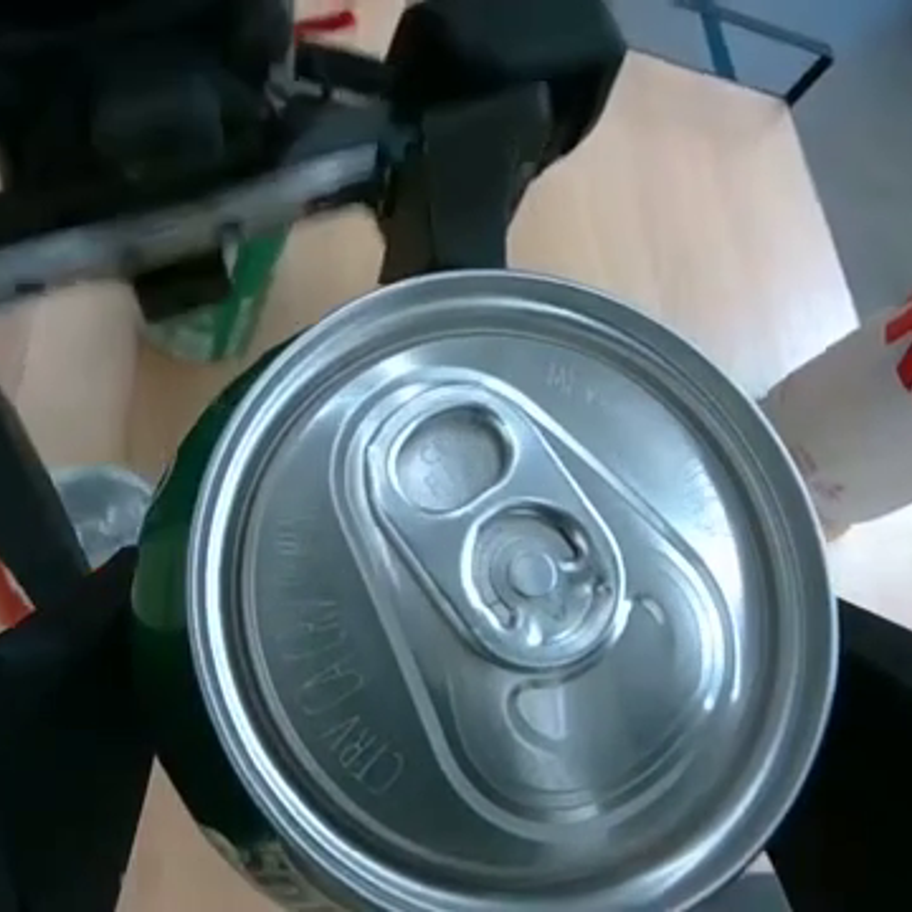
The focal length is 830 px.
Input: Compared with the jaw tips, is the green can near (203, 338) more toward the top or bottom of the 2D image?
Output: The green can near (203, 338) is closer to the top edge than the jaw tips.
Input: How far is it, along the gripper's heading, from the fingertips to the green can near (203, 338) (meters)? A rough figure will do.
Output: About 0.30 meters along the axis.
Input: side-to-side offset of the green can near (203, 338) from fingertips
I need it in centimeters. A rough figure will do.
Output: Roughly 10 centimeters to the left.
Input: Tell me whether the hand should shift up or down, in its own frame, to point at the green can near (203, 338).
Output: It's down.
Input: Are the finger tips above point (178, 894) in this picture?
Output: Yes.
